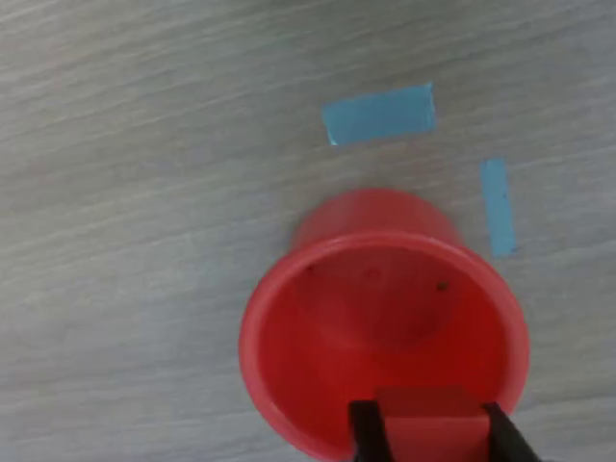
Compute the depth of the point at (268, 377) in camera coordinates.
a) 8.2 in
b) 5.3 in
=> a
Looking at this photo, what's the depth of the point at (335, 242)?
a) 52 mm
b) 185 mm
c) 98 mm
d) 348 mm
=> b
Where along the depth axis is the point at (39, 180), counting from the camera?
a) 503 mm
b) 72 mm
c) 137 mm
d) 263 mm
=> d
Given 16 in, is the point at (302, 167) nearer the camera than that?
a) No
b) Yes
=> b
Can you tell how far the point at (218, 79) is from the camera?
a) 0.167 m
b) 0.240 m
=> b
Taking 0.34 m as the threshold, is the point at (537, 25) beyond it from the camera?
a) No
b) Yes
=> a
